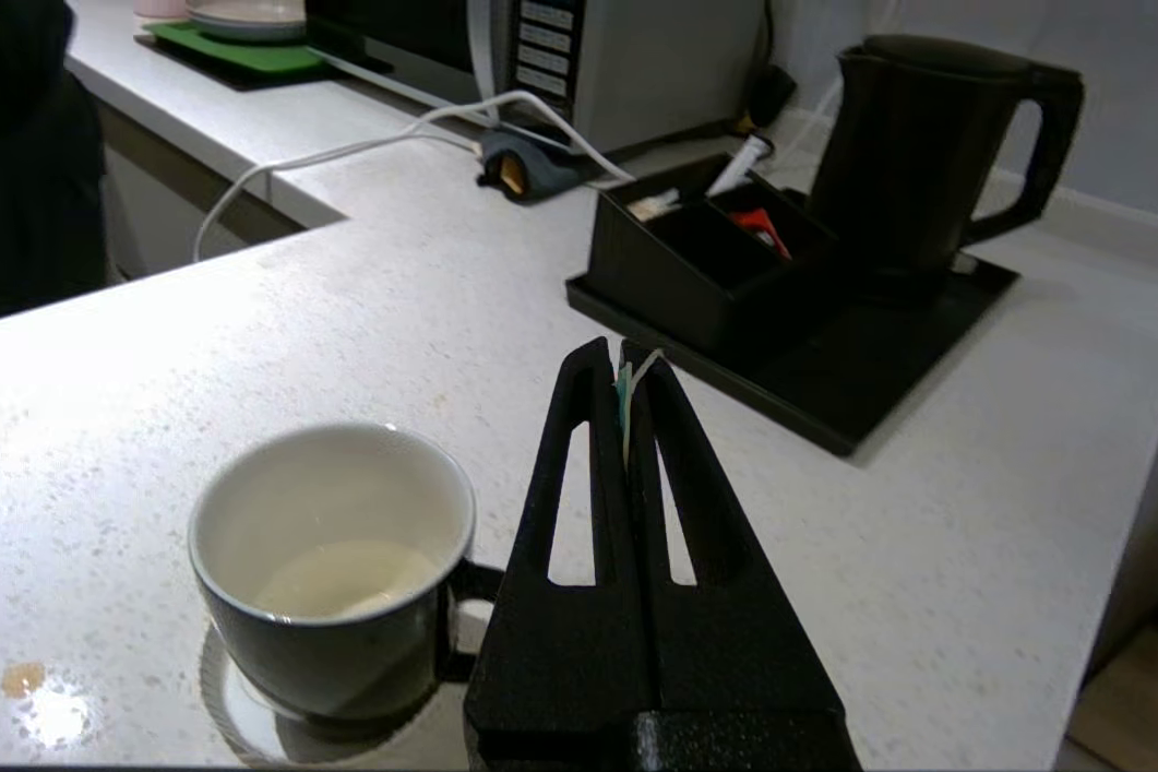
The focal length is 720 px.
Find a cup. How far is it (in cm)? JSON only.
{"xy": [331, 525], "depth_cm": 26.4}
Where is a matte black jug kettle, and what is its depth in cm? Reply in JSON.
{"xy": [938, 91], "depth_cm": 48.6}
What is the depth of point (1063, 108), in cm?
51.2
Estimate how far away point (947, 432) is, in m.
0.462
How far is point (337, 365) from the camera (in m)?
0.445
